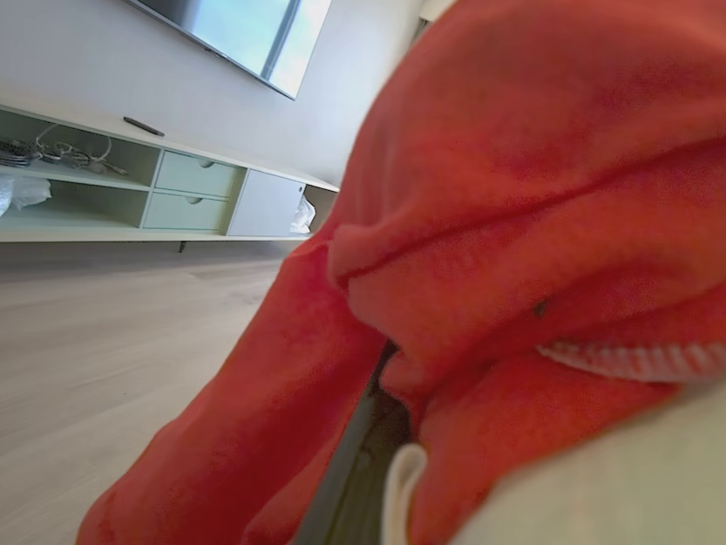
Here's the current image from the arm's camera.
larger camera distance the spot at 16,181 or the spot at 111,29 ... spot at 111,29
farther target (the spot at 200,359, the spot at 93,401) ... spot at 200,359
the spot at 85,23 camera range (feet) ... 5
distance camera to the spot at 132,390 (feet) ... 4
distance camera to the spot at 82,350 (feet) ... 4
